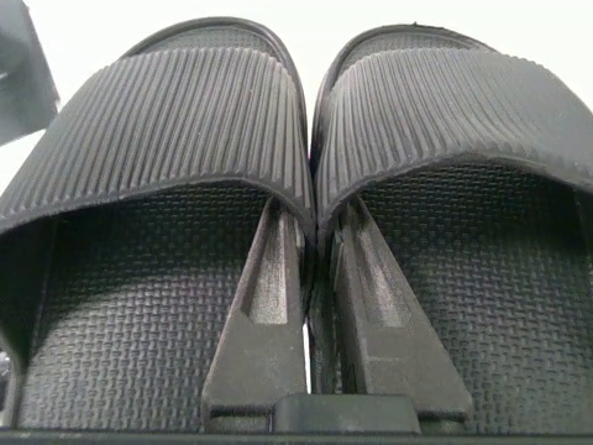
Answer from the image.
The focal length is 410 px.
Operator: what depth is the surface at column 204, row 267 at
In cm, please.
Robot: Approx. 11.2 cm.
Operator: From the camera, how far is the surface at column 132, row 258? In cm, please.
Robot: Approx. 11.6 cm.
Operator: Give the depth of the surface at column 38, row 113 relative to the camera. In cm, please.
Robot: Approx. 39.0 cm.
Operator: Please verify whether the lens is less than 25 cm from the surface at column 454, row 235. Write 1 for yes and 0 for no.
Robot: 1
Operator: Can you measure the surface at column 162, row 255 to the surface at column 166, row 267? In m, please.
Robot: Approx. 0.004 m.
